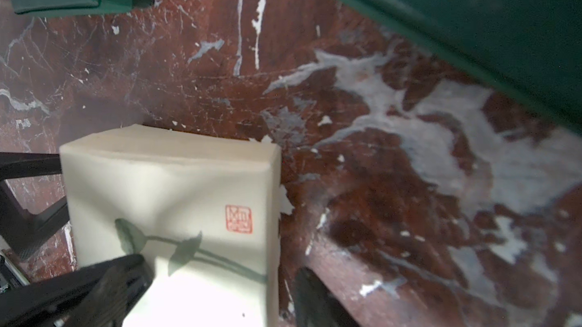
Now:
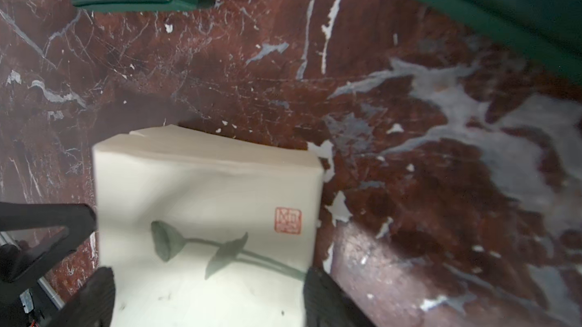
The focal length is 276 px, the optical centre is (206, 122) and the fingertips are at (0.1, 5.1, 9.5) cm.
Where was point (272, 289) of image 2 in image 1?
[231, 290]
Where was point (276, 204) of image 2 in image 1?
[226, 202]
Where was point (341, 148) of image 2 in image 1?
[279, 142]
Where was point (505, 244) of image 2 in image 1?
[428, 227]
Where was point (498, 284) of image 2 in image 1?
[424, 267]
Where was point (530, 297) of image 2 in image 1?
[452, 277]
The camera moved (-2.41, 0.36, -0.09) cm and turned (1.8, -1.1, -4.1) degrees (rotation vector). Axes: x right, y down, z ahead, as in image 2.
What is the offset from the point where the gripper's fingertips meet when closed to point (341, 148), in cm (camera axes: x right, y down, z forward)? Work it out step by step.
In image 1: (279, 142)
Lens distortion: small
With the camera's turn undone = (279, 142) rotated by (-1.8, 1.1, 4.1) degrees = (283, 156)
Disparity in x = 283 - 341 = -58 px
Pixels from centre = 283 - 206 = 77 px
Depth = (focal length * move right - pixels from centre * move ahead) / disparity = (276 * (-2.41) - 77 * (-0.09)) / (-58) = (-665.16 - (-6.93)) / (-58) = -658.23 / (-58) = 11.3 cm
Right of the camera = (x - centre x) * depth / focal length = (341 - 206) * 11.3 / 276 = 5.5 cm
Down from the camera = (y - centre y) * depth / focal length = (148 - 122) * 11.3 / 276 = 1.1 cm
From the fingertips = (right, down, depth) - fingertips = (5.5, 1.1, 11.3) - (0.1, 5.1, 9.5) = (5.4, -4.0, 1.8) cm
Would the fingertips close on that exact spot? no
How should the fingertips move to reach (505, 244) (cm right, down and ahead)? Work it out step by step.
In image 1: (428, 227)
Lens distortion: small
With the camera's turn undone = (428, 227) rotated by (-1.8, 1.1, 4.1) degrees = (431, 255)
Disparity in x = 431 - 505 = -74 px
Pixels from centre = 431 - 206 = 225 px
Depth = (focal length * move right - pixels from centre * move ahead) / disparity = (276 * (-2.41) - 225 * (-0.09)) / (-74) = (-665.16 - (-20.25)) / (-74) = -644.91 / (-74) = 8.7 cm
Right of the camera ~ 9.5 cm
Down from the camera ~ 3.6 cm
From the fingertips = (right, down, depth) - fingertips = (9.5, 3.6, 8.7) - (0.1, 5.1, 9.5) = (9.4, -1.5, -0.8) cm
Would the fingertips close on that exact spot? no
